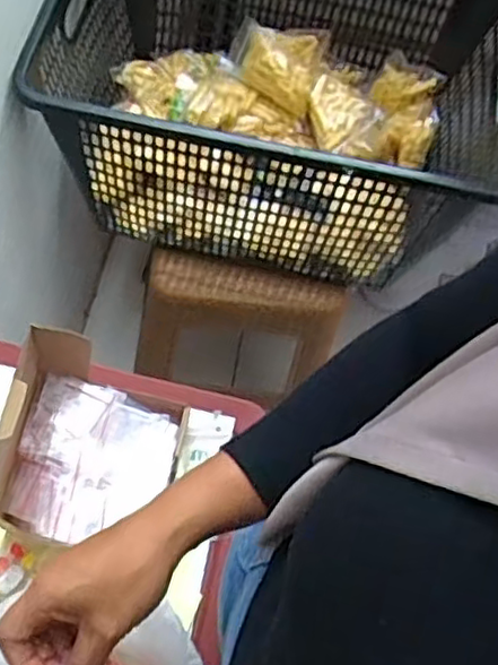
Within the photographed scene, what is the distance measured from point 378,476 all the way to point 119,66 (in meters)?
0.893

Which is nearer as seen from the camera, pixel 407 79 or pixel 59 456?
pixel 59 456

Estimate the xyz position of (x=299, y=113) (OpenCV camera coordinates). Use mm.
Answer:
(66, -306, 1052)

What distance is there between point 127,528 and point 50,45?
2.044 feet

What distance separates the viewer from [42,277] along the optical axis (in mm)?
1003

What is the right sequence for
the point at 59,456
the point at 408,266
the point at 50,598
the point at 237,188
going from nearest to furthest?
the point at 50,598, the point at 59,456, the point at 237,188, the point at 408,266

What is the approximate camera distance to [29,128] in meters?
0.833

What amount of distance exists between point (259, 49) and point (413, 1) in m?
0.207

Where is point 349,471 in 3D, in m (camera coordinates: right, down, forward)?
(0.042, 0.061, 0.323)

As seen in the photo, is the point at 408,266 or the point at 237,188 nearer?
the point at 237,188

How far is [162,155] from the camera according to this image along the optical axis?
31.90 inches

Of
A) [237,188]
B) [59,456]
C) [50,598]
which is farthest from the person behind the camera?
[237,188]

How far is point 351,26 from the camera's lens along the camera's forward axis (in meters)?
1.049

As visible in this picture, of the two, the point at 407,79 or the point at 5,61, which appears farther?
the point at 407,79

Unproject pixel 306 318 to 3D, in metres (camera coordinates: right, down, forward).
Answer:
(0.075, -0.018, 1.033)

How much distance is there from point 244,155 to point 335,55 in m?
0.379

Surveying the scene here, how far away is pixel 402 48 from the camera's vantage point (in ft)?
3.472

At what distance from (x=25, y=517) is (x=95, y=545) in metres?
0.261

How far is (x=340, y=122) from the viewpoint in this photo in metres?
1.049

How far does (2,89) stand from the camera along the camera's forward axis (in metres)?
0.751

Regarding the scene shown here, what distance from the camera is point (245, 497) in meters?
0.441

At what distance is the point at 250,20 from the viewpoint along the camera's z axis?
102.9 cm

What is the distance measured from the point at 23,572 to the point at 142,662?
162mm
